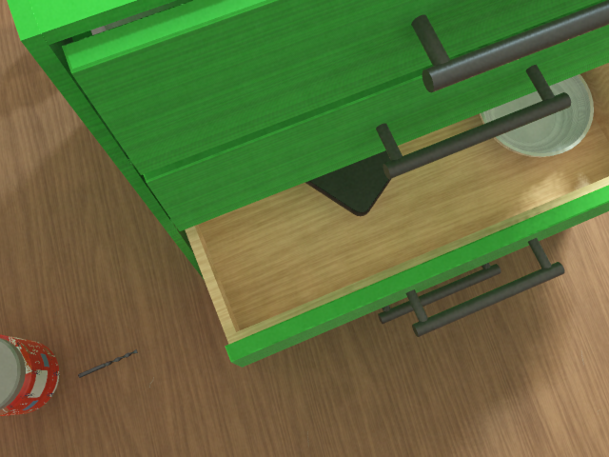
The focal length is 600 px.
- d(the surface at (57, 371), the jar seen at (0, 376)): 9 cm.
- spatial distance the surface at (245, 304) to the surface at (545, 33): 34 cm.
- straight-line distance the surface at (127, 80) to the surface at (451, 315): 33 cm.
